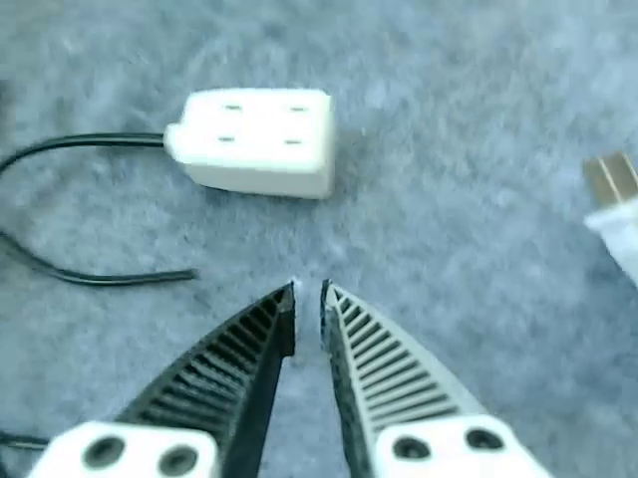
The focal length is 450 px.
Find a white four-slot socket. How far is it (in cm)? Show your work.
Pixel: (257, 142)
Opposite edges: (163, 141), (334, 144)
Apparent span = sqrt((334 - 163)**2 + (144 - 141)**2) = 171 px
Physical span ~ 5.7 cm
Distance = focal length * physical span / apparent span = 450 * 5.7 / 171 = 15.0 cm
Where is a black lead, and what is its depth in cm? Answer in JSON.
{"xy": [82, 140], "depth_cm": 17.1}
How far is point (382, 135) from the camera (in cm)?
15.9
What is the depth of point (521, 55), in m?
0.154
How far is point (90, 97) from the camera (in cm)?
18.2
